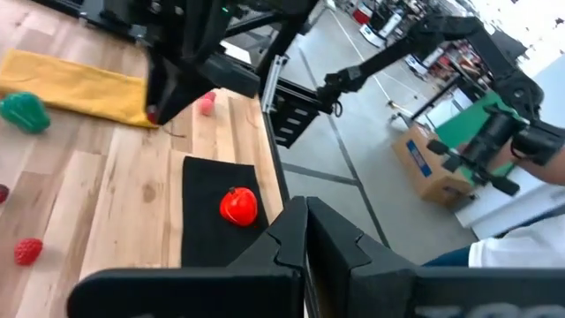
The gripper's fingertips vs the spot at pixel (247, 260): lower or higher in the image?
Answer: In the image, the gripper's fingertips appear higher than the spot at pixel (247, 260).
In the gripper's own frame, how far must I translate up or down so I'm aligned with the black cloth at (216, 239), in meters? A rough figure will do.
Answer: Move 0.21 m down.
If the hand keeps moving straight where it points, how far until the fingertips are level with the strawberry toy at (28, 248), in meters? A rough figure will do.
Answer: Around 0.16 m to go.
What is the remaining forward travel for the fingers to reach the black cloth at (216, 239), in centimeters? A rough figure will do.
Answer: Around 28 cm forward.
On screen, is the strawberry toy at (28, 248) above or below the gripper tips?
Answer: The strawberry toy at (28, 248) appears below the gripper tips in the image.
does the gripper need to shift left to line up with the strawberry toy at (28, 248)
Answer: Yep
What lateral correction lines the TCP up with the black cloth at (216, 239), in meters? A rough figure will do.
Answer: Approximately 0.12 m left.
